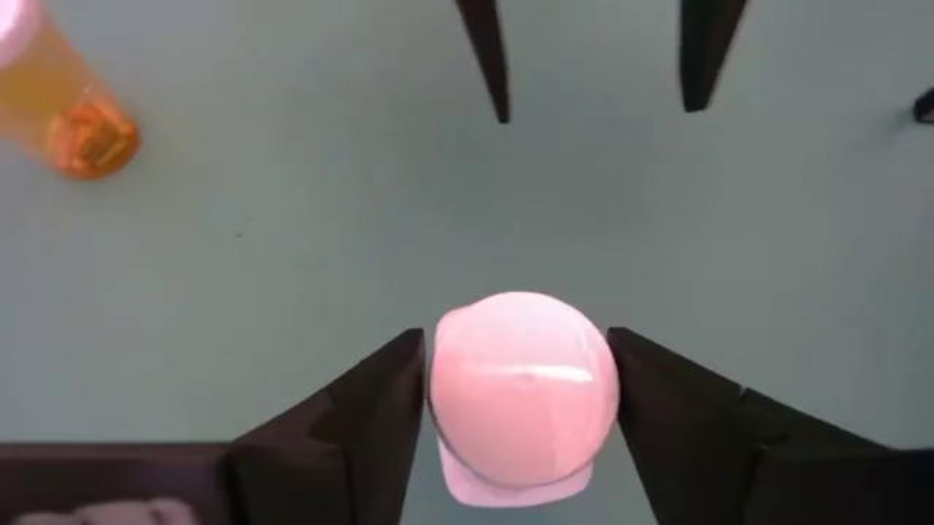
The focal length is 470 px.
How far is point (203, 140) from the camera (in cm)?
21.3
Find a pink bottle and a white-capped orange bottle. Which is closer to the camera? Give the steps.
Pink bottle: at (523, 388), depth ≈ 9.0 cm
White-capped orange bottle: at (63, 115), depth ≈ 17.7 cm
Compare the depths: 9.0 < 17.7
Closer to the camera: pink bottle
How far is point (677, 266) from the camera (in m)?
0.199
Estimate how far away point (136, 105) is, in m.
0.218
